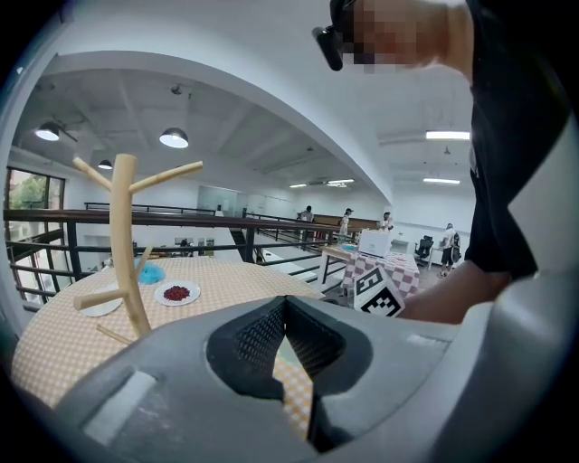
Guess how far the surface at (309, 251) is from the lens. About 159.2 in.
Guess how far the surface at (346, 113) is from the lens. About 73.7 in.
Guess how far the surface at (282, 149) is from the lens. About 181.9 in.
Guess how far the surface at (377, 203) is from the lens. About 204.2 in.
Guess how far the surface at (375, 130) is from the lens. About 105.6 in.
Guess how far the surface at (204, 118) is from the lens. About 114.1 in.
